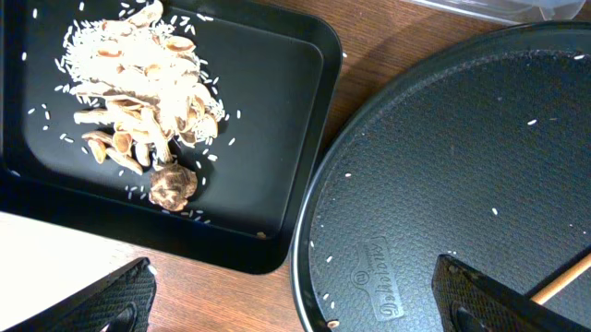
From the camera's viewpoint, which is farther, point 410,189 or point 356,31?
point 410,189

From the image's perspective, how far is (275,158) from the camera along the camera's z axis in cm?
25.2

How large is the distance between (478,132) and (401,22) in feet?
0.34

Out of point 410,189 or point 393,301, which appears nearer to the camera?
point 410,189

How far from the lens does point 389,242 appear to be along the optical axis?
26.1cm

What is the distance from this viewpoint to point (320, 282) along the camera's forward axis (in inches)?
10.70

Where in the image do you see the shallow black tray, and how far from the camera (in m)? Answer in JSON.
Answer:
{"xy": [278, 111], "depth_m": 0.243}

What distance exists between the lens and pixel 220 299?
28.7cm

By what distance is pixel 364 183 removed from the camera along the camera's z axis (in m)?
0.25

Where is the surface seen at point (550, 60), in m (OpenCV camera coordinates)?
(0.189, -0.079, 0.221)

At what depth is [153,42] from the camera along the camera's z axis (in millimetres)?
230

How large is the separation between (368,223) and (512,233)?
0.12 meters

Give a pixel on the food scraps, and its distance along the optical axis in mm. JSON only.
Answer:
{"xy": [139, 84], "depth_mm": 234}

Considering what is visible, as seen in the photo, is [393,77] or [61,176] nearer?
[393,77]

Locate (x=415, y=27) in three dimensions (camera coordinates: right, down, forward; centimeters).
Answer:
(8.9, -10.5, 22.4)

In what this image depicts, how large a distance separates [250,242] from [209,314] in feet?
0.31

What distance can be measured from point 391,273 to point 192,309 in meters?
0.19

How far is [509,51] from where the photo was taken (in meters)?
0.22

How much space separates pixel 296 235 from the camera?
0.819 feet
